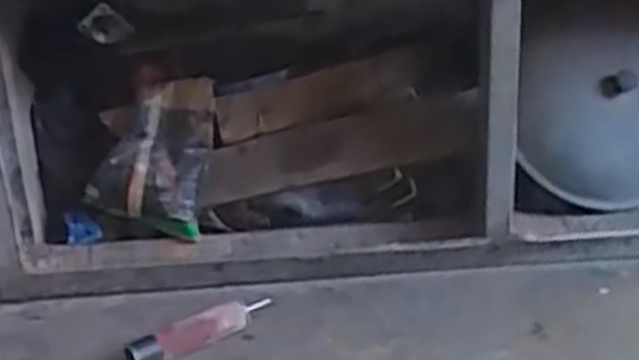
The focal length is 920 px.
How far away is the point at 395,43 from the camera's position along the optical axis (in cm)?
112.4

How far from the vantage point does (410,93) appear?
3.783ft

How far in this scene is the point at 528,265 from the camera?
1.070 meters

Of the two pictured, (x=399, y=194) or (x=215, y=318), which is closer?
(x=215, y=318)

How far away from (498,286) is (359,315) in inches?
6.62

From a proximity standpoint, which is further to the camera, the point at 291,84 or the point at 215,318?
the point at 291,84

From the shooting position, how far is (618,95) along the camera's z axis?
3.586 ft

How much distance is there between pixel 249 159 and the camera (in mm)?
1163

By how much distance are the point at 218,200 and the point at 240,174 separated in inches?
1.67

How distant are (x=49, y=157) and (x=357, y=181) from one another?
38.2cm

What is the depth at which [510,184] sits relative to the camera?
3.523ft

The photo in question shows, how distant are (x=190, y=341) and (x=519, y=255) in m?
0.397

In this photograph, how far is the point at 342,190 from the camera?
1.130 meters

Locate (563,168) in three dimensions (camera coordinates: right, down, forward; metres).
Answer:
(0.287, -0.013, 1.074)

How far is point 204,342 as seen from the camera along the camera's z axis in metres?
0.965

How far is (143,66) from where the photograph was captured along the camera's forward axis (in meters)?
1.159

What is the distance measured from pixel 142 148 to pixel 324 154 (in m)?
0.217

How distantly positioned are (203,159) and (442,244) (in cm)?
30.7

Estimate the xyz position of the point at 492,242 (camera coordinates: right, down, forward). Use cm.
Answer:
(20.5, 7.4, 108.2)

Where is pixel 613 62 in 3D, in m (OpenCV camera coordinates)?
(0.353, -0.141, 1.090)
